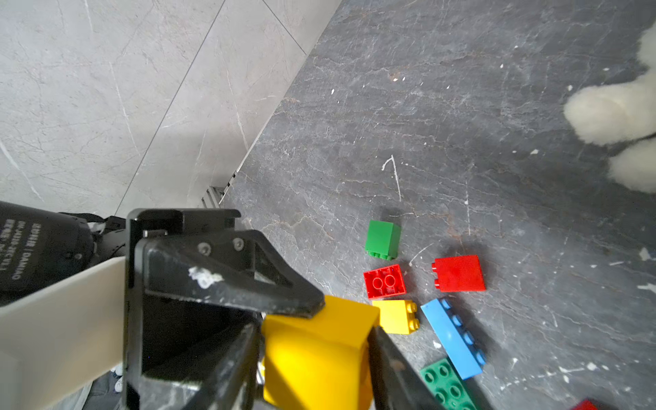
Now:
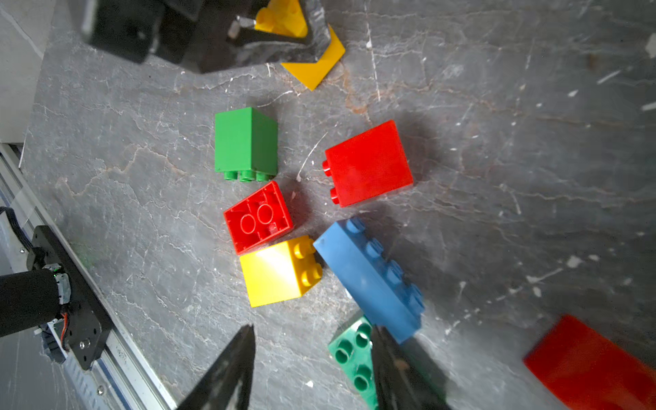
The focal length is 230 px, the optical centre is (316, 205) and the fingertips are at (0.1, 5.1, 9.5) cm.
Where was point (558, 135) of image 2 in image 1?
[583, 287]
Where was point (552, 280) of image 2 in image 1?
[576, 374]
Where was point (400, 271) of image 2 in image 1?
[472, 338]
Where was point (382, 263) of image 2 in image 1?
[461, 330]
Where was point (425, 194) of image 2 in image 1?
[494, 297]
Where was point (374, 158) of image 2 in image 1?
[464, 270]
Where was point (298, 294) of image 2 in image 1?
[407, 332]
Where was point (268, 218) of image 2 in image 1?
[391, 283]
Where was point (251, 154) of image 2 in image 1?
[389, 247]
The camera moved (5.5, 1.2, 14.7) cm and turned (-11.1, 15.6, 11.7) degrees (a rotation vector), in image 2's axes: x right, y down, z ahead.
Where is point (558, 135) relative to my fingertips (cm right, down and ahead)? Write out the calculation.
Same point in image 1: (583, 287)
Lens distortion: small
Corrected for the turn = (583, 287) rotated by (11.1, -15.6, -11.7) degrees = (469, 191)
Parallax in x = 469 - 558 = -89 px
Pixels from centre = 469 - 316 = 153 px
Depth = (focal length * move right - pixels from centre * move ahead) / parallax = (230 * 5.5 - 153 * 14.7) / (-89) = (1265 - 2249.1) / (-89) = -984.1 / (-89) = 11.1 cm
Right of the camera ~ 11.7 cm
Down from the camera ~ -3.1 cm
From the fingertips = (right, down, depth) - fingertips = (11.7, -3.1, 11.1) - (0.1, 5.1, 9.5) = (11.6, -8.2, 1.6) cm
Is that point where the fingertips would close? no
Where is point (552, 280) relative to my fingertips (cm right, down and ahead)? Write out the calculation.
Same point in image 1: (576, 374)
Lens distortion: small
Corrected for the turn = (576, 374) rotated by (11.1, -15.6, -11.7) degrees = (467, 253)
Parallax in x = 467 - 552 = -85 px
Pixels from centre = 467 - 316 = 151 px
Depth = (focal length * move right - pixels from centre * move ahead) / parallax = (230 * 5.5 - 151 * 14.7) / (-85) = (1265 - 2219.7) / (-85) = -954.7 / (-85) = 11.2 cm
Right of the camera ~ 11.6 cm
Down from the camera ~ 3.5 cm
From the fingertips = (right, down, depth) - fingertips = (11.6, 3.5, 11.2) - (0.1, 5.1, 9.5) = (11.5, -1.6, 1.7) cm
Is that point where the fingertips would close? no
